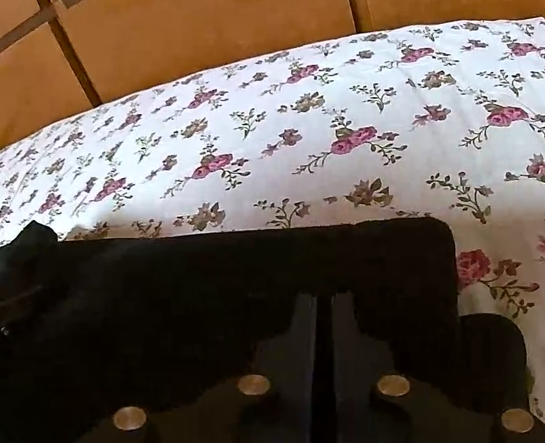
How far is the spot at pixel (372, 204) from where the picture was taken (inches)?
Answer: 7.8
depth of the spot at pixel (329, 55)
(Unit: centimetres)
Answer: 34.0
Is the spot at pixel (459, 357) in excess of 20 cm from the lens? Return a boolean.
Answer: false
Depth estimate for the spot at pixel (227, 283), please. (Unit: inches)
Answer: 6.2
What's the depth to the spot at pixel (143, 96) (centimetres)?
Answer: 43.7
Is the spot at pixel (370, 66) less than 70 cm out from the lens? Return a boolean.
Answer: true
